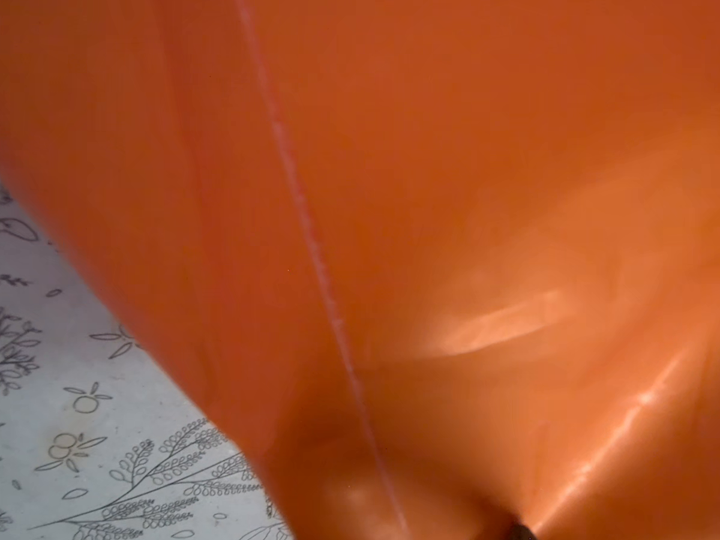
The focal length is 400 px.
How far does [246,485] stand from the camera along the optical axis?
5.80 inches

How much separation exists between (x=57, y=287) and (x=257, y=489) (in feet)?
0.29

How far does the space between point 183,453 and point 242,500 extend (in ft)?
0.09

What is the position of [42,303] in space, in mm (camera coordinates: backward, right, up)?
(-118, -81, -9)

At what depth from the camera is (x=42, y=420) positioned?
0.413ft

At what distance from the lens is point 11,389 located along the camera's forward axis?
0.12 metres

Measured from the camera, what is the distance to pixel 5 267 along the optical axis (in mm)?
115

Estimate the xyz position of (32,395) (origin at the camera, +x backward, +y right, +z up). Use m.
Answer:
(-0.123, -0.089, -0.033)

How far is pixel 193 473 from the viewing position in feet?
0.46

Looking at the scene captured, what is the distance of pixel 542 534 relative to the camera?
9.8 cm

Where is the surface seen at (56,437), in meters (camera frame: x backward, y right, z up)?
(-0.128, -0.087, -0.046)

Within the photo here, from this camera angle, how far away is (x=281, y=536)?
156mm

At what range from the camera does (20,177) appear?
107 mm

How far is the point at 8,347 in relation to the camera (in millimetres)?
119
